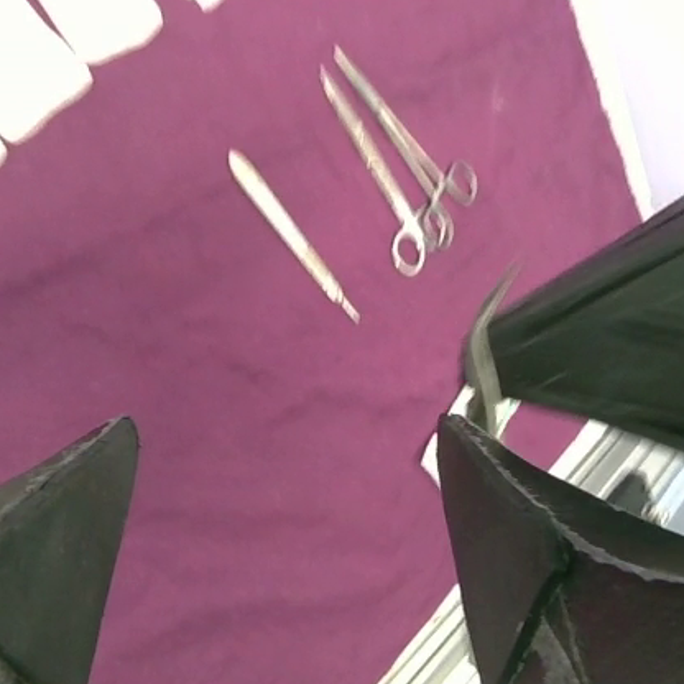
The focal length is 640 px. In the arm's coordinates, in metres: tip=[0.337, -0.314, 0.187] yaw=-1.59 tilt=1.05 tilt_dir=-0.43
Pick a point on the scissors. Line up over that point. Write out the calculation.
Scissors: at (456, 181)
Spot straight below the gripper: (80, 396)
Offset right in the image ≈ 0.246 m
Offset up in the image ≈ 0.141 m
Image right, in the arm's axes = (cos(yaw), sin(yaw)) = (cos(-1.59), sin(-1.59)) = (-0.019, -1.000)
Image up, in the arm's axes = (-sin(yaw), cos(yaw)) = (1.000, -0.019)
Move = offset right · image right + offset up · image up = 0.246 · (-0.019, -1.000) + 0.141 · (1.000, -0.019) = (0.136, -0.249) m
New position = tip + move = (0.337, -0.314) + (0.136, -0.249) = (0.473, -0.563) m
Length of the move = √(0.136² + (-0.249)²) = 0.284 m
Lined up before moving (within 0.02 m)? 0.284 ≥ 0.02, so no
